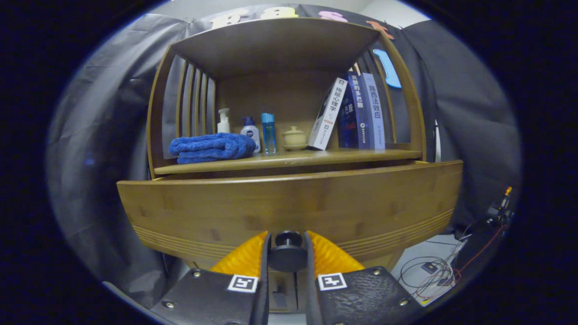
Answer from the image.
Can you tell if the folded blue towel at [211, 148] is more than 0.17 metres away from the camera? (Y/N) Y.
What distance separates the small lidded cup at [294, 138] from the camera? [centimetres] It's roughly 48.3 centimetres from the lens.
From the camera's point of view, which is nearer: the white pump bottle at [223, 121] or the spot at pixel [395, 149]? That would be the spot at pixel [395, 149].
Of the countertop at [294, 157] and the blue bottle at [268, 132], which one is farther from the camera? The blue bottle, I'd say.
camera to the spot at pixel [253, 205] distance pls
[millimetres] Estimated at 150 millimetres.
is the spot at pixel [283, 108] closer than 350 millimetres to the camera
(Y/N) N.
